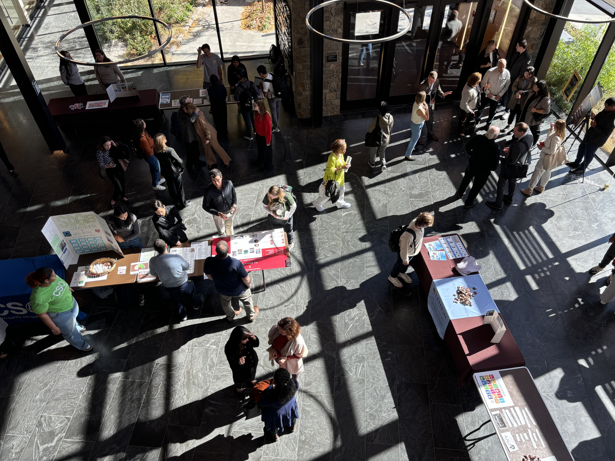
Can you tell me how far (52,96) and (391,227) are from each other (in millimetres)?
9395

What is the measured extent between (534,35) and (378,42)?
13.6ft

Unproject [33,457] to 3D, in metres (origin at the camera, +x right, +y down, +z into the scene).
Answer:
(-3.14, 2.60, 4.96)

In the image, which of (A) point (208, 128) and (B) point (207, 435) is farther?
(A) point (208, 128)

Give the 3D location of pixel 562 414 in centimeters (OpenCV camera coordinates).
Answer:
(306, 221, 521)

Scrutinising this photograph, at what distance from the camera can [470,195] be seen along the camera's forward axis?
764cm

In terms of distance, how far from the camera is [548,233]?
730 cm

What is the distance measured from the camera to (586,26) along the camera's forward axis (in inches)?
364

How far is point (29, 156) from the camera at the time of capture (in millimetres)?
9203

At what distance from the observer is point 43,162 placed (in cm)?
902

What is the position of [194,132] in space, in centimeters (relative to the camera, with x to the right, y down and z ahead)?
(-207, -180, 792)

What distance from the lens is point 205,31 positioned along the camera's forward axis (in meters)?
12.5

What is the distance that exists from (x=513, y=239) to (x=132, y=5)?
11063 millimetres

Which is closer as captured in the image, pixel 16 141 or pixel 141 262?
pixel 141 262

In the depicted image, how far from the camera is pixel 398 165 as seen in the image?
870 centimetres

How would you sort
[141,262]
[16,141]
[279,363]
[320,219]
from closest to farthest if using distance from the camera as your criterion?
[279,363]
[141,262]
[320,219]
[16,141]

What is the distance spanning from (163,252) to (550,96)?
9.54 metres

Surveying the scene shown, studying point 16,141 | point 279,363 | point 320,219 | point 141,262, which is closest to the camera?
point 279,363

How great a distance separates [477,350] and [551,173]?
5.03 m

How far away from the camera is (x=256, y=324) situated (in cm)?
616

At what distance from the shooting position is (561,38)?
9.66 m

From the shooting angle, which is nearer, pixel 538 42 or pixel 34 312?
pixel 34 312

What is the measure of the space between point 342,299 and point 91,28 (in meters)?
8.98
